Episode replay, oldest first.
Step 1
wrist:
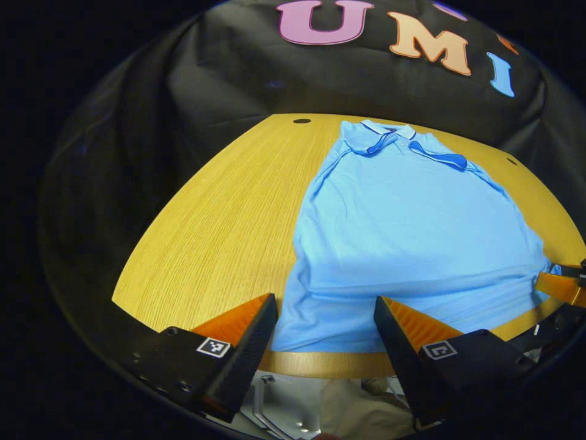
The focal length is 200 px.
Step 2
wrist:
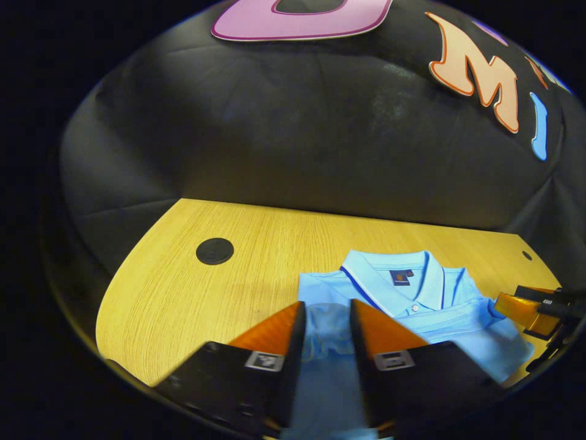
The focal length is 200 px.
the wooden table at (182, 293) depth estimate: 194 mm.
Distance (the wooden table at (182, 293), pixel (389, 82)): 416 mm.
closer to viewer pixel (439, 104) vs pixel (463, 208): Pixel (439, 104).
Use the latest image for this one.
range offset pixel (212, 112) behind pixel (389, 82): 48 mm.
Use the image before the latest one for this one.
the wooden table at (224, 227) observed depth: 214 mm.
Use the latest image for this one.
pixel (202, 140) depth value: 262 mm.
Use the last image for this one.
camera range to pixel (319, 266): 248 mm.
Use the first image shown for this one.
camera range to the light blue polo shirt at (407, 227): 190 mm.
